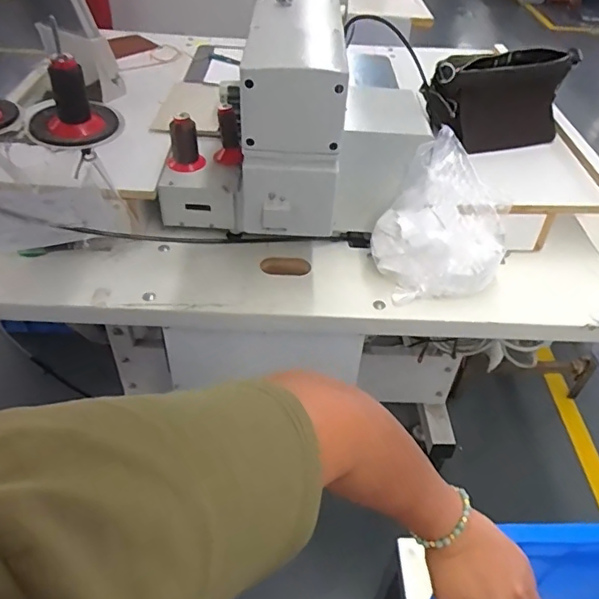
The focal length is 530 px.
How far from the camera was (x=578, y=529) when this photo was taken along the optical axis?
540mm

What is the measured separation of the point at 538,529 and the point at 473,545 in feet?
0.328

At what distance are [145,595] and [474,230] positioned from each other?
81.3 centimetres

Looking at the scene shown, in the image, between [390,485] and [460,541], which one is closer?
[390,485]

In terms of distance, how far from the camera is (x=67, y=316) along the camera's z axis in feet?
2.857

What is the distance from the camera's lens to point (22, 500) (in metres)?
0.159

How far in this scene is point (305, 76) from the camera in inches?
26.13

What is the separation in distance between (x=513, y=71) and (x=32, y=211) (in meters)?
0.916

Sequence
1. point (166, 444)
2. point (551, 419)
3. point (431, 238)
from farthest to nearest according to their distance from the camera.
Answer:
point (551, 419) → point (431, 238) → point (166, 444)

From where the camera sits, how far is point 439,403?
1386 millimetres

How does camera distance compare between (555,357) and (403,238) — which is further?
(555,357)

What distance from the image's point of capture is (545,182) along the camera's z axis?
114.3cm

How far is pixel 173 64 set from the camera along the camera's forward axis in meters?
1.320

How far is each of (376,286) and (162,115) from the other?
569mm

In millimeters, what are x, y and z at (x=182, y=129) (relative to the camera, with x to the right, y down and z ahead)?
(-210, -306, 958)

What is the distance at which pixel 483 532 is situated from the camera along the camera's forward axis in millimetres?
496

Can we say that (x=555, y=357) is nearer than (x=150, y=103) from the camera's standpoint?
No

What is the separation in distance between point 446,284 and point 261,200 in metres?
0.338

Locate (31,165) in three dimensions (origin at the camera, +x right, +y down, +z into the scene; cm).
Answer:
(-42.5, -21.4, 84.7)

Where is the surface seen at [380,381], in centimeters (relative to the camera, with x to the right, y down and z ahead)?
(20.3, 20.4, 132.5)

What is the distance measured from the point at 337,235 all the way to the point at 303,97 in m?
0.370

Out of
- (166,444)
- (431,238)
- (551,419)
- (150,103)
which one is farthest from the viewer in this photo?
(551,419)

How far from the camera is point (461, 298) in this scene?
0.906m
